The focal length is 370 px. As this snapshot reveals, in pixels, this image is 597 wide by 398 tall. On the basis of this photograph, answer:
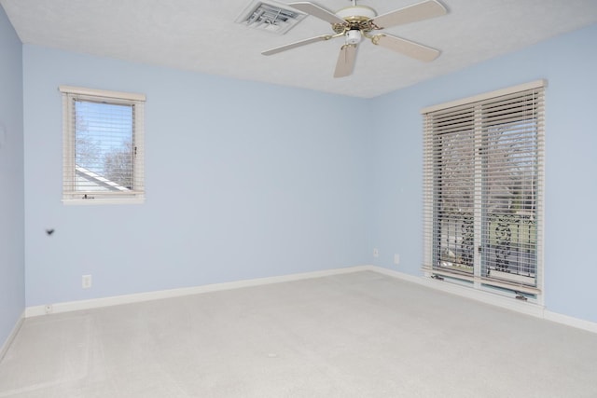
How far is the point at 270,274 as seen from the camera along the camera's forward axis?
15.0ft

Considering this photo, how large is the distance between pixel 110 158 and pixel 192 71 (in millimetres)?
1290

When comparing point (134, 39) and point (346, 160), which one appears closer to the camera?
point (134, 39)

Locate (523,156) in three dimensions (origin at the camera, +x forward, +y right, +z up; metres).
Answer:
(3.44, 2.12, 0.40)

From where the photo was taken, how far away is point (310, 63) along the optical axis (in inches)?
151

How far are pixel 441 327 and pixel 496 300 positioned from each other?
1.00 metres

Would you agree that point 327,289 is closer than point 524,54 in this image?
No

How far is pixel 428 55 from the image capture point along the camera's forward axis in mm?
2615

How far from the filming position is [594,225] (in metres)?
2.98

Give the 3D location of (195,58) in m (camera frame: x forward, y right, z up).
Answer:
(3.64, -1.03, 1.40)

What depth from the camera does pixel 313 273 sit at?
4883 mm

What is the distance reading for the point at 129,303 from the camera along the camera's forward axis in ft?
12.2

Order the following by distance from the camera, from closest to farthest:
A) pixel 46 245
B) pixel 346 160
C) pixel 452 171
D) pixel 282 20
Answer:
pixel 282 20, pixel 46 245, pixel 452 171, pixel 346 160

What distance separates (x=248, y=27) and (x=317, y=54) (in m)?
0.87

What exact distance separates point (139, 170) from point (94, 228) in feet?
2.37

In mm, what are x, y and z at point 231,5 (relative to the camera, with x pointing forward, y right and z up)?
(2588, -473, 1375)

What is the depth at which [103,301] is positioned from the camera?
142 inches

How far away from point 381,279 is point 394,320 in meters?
1.57

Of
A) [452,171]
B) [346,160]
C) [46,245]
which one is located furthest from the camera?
[346,160]

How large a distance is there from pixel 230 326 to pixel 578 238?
3.02 metres

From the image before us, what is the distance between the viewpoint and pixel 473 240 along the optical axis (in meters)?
3.94

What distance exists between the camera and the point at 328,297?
12.9ft
